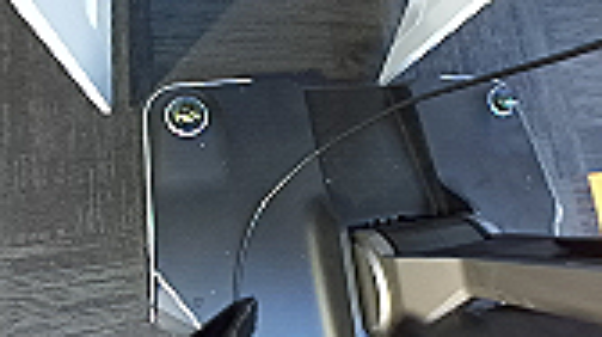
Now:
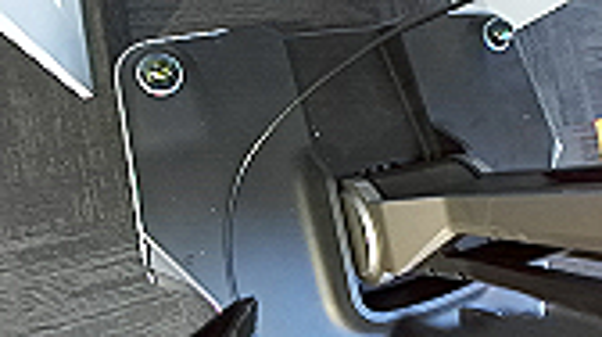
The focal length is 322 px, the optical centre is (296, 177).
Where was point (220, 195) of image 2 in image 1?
[234, 238]
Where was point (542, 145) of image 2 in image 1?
[544, 207]
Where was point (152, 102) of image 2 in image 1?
[176, 141]
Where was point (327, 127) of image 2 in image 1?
[340, 177]
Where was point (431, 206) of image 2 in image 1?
[448, 268]
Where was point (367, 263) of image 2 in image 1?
[377, 320]
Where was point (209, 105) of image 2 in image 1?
[230, 149]
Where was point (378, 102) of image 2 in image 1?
[388, 155]
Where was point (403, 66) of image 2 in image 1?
[413, 124]
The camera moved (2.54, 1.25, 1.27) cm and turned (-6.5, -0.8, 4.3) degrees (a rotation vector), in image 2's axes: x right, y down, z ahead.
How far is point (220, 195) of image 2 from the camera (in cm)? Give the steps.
Match in image 1: (234, 238)
Lens distortion: small
With the camera's turn undone = (234, 238) rotated by (6.5, 0.8, -4.3) degrees = (243, 205)
Shift in x = 243 - 220 = 23 px
Pixels from centre = 243 - 296 = -53 px
Depth = (focal length * move right - pixels from centre * move ahead) / shift = (322 * 2.54 - (-53) * 1.27) / 23 = (817.88 - (-67.31)) / 23 = 885.19 / 23 = 38.5 cm
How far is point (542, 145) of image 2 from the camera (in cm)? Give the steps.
Match in image 1: (544, 207)
Lens distortion: small
With the camera's turn undone = (544, 207) rotated by (6.5, 0.8, -4.3) degrees = (551, 152)
Shift in x = 551 - 542 = 9 px, too small to triangulate
Estimated depth ≈ 53.0 cm
